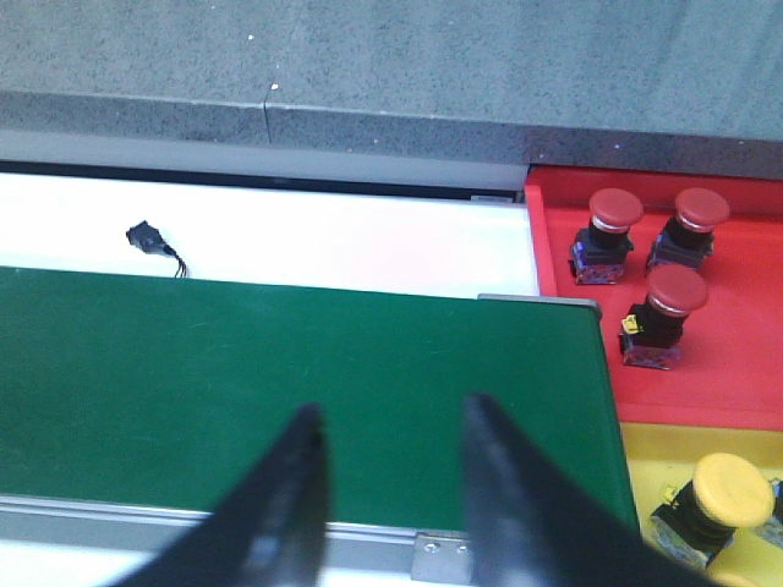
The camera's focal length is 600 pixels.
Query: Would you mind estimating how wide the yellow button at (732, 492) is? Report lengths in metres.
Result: I'd put it at 0.039 m.
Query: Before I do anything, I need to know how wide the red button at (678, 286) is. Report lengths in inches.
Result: Something like 1.4 in.
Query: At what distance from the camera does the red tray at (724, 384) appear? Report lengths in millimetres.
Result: That's 432 mm.
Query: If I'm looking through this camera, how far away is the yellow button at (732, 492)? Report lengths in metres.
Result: About 0.303 m from the camera.
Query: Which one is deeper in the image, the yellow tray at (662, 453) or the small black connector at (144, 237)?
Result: It's the small black connector.
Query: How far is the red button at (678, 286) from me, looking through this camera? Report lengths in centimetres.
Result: Depth: 39.3 cm.
